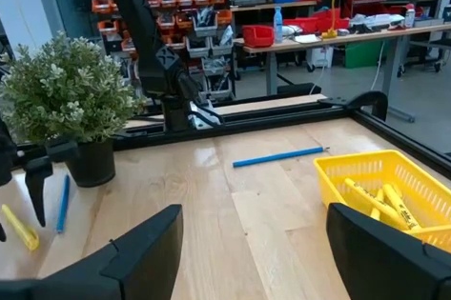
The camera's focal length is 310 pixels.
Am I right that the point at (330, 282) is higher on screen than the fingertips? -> No.
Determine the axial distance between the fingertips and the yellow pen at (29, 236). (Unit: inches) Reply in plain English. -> The axial distance from the jaws to the yellow pen at (29, 236) is 9.1 in.
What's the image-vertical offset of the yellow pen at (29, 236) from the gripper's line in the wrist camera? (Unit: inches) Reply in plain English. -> Looking through the wrist camera, the vertical separation between the gripper's forward line and the yellow pen at (29, 236) is 6.6 in down.
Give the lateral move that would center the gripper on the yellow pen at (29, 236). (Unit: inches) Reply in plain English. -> Centering the tool tip on the yellow pen at (29, 236) calls for a sideways translation of 10.2 in to the left.
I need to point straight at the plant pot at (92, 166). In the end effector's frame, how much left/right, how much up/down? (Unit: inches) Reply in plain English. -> The in-plane displacement from the gripper axis to the plant pot at (92, 166) amounts to 8.4 in to the left and 4.5 in down.
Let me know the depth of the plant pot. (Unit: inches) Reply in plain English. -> Relative to the camera, the plant pot sits at a depth of 18.5 in.
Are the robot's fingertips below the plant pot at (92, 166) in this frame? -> Yes.
